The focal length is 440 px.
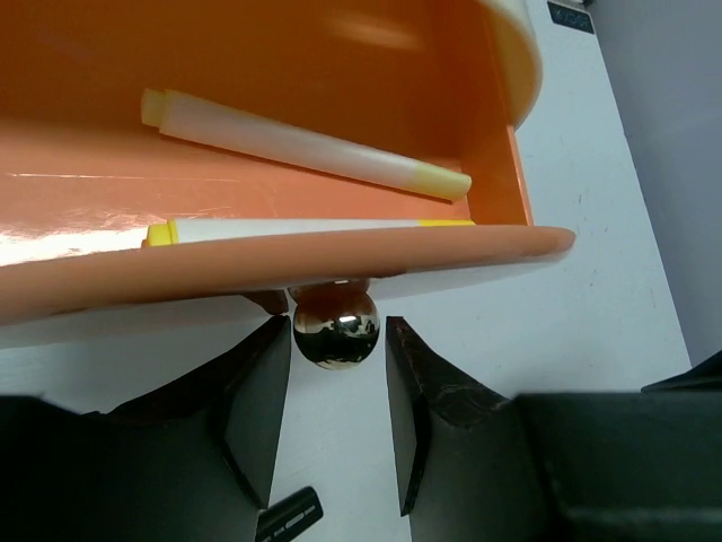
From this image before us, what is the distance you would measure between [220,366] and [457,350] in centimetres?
34.2

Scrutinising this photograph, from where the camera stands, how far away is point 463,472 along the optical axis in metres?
0.05

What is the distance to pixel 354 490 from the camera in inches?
13.16

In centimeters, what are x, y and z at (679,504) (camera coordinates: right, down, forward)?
(2.2, 1.5, 2.9)

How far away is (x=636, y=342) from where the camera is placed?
0.57m

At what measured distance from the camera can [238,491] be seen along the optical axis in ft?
0.27

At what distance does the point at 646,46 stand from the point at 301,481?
2.540 feet

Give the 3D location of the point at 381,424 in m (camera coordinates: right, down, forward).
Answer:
(0.024, 0.120, 0.356)

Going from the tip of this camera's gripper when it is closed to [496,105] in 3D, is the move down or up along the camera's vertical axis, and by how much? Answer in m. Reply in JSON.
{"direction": "up", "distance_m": 0.080}

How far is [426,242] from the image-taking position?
9.0 cm

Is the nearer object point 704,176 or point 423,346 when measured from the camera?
point 423,346

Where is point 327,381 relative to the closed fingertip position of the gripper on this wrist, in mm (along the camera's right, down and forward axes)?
(-14, 64, 190)

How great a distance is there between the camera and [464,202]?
0.617 ft

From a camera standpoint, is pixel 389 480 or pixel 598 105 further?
pixel 598 105

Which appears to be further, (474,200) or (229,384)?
(474,200)

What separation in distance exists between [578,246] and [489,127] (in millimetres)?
432

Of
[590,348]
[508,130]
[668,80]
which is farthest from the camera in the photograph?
[668,80]

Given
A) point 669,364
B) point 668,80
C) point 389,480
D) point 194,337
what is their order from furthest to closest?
point 668,80, point 669,364, point 389,480, point 194,337

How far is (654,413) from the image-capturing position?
0.109 feet

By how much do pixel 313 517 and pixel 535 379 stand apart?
0.27 m

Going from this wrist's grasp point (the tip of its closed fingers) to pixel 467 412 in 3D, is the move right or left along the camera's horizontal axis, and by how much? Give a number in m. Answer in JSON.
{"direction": "right", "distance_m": 0.024}

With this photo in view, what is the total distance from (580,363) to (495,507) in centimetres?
52.5

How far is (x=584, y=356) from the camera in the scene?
19.98 inches

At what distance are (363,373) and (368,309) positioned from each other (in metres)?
0.24

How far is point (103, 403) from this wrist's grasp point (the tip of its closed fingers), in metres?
0.19

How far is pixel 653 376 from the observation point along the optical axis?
57.6 centimetres

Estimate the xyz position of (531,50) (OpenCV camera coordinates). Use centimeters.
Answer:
(5.0, -6.3, 12.3)
